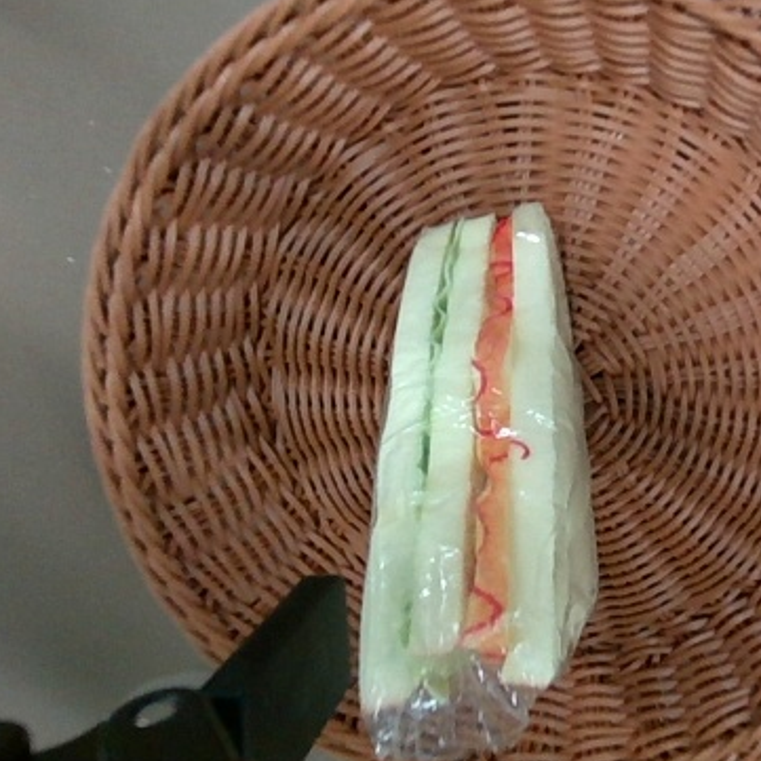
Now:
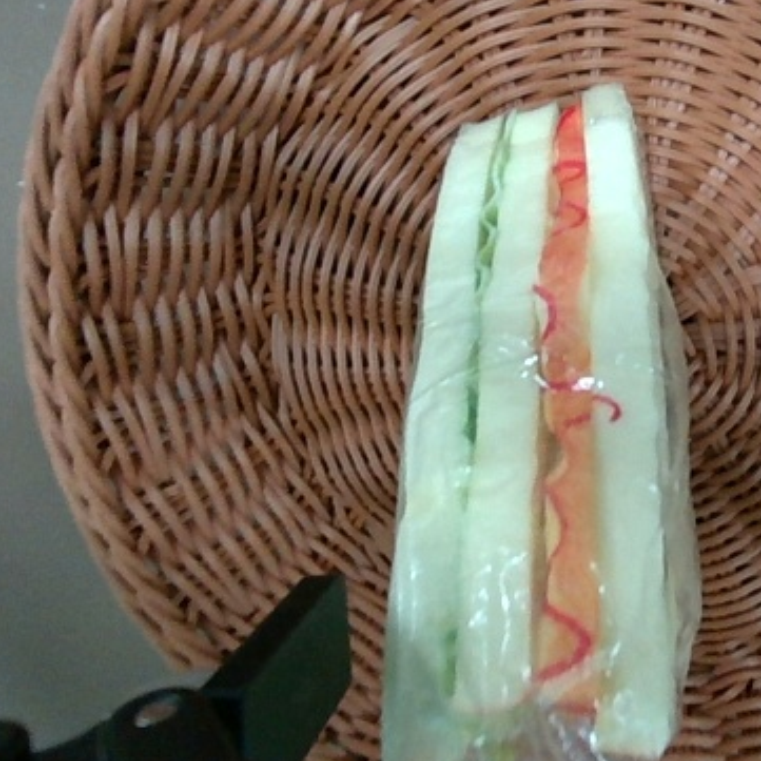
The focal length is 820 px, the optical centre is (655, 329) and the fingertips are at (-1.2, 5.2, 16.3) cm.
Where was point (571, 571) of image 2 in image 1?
[490, 562]
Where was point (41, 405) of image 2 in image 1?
[95, 440]
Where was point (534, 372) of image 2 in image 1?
[469, 423]
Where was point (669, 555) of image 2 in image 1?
[564, 552]
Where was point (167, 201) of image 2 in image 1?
[195, 283]
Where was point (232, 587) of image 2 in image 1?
[240, 581]
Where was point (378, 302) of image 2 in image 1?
[357, 358]
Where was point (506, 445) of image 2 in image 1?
[448, 475]
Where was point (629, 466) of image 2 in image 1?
[533, 490]
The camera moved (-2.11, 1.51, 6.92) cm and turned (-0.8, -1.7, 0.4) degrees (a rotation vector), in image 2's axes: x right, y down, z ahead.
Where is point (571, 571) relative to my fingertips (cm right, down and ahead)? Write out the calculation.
In image 1: (490, 562)
Lens distortion: small
Without the rotation = (490, 562) rotated by (0.8, 1.7, -0.4) degrees = (517, 549)
Disparity in x = 517 − 571 = -54 px
Pixels from centre = 517 − 655 = -138 px
Depth = (focal length × move right − pixels from centre × move ahead) / disparity = (820 × (-2.11) − (-138) × 6.92) / (-54) = (-1730.2 − (-954.96)) / (-54) = -775.24 / (-54) = 14.4 cm
Right of the camera = (x − centre x) × depth / focal length = (571 − 655) × 14.4 / 820 = -1.5 cm
Down from the camera = (y − centre y) × depth / focal length = (571 − 329) × 14.4 / 820 = 4.2 cm
From the fingertips = (right, down, depth) − fingertips = (-1.5, 4.2, 14.4) − (-1.2, 5.2, 16.3) = (-0.3, -1.0, -1.9) cm
Would closing now pinch that exact spot? maybe
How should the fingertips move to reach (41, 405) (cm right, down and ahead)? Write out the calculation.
In image 1: (95, 440)
Lens distortion: small
Without the rotation = (95, 440) rotated by (0.8, 1.7, -0.4) degrees = (132, 430)
Disparity in x = 132 − 41 = 91 px
Pixels from centre = 132 − 655 = -523 px
Depth = (focal length × move right − pixels from centre × move ahead) / disparity = (820 × (-2.11) − (-523) × 6.92) / 91 = (-1730.2 − (-3619.16)) / 91 = 1888.96 / 91 = 20.8 cm
Right of the camera = (x − centre x) × depth / focal length = (41 − 655) × 20.8 / 820 = -15.6 cm
Down from the camera = (y − centre y) × depth / focal length = (405 − 329) × 20.8 / 820 = 1.9 cm
From the fingertips = (right, down, depth) − fingertips = (-15.6, 1.9, 20.8) − (-1.2, 5.2, 16.3) = (-14.4, -3.3, 4.5) cm
Would closing now pinch that exact spot? no
